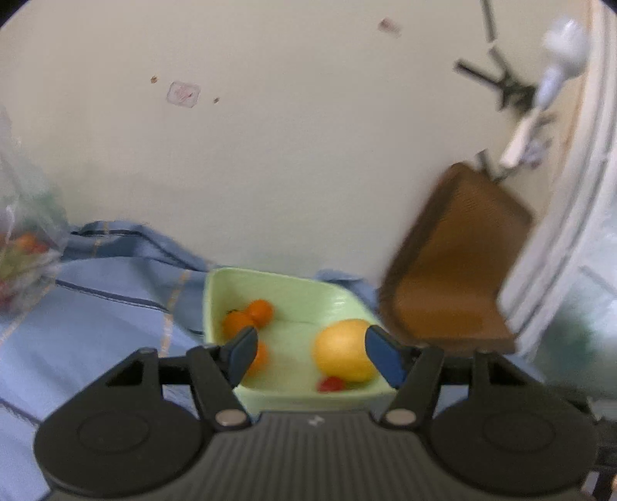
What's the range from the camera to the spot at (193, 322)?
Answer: 25.7 cm.
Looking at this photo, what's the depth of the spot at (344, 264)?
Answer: 41.7 cm.
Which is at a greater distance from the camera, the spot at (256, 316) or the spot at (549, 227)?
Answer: The spot at (549, 227).
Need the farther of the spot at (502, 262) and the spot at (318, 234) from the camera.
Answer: The spot at (502, 262).
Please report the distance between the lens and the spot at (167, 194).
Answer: 29.1 cm.
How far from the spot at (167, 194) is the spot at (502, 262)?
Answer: 61.1 cm.
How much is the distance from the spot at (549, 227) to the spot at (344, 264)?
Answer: 52.6 cm.
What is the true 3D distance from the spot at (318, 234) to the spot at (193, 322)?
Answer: 19.9 cm.
